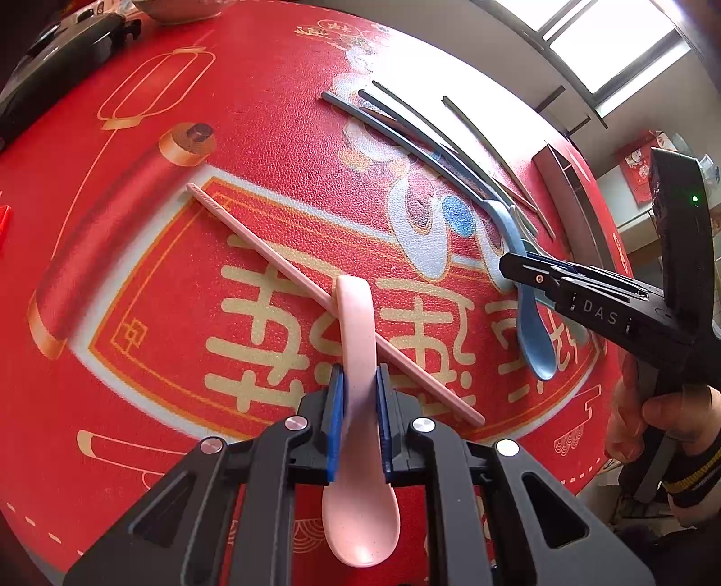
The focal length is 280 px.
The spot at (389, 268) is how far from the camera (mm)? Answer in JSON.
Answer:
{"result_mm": 161}
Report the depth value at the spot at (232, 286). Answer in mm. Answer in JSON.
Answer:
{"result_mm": 124}
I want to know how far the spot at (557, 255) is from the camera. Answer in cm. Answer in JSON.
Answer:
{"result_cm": 25.8}
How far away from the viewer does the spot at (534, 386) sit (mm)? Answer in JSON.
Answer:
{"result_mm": 182}
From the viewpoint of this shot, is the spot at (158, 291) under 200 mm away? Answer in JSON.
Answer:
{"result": true}
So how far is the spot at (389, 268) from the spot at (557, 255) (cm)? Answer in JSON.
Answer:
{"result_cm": 23.5}
